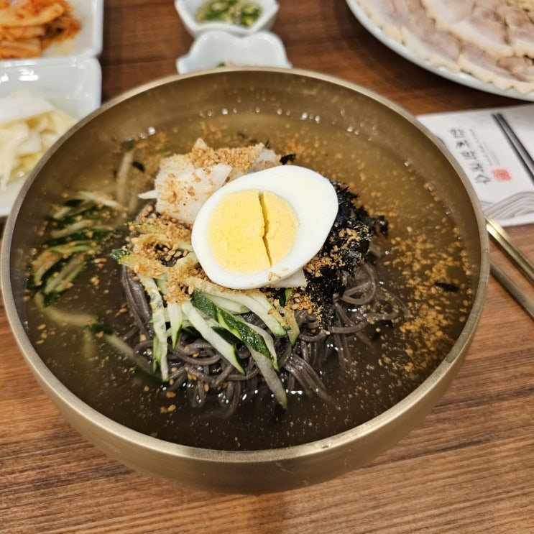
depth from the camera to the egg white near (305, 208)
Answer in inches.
Around 11.0 inches
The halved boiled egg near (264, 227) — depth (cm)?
Around 27.1 centimeters
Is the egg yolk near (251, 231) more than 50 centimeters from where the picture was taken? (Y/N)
N
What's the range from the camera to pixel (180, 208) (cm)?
Around 29.0 centimeters
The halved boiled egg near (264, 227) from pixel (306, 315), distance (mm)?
Around 37 millimeters
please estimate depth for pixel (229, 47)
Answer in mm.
Around 407 millimeters
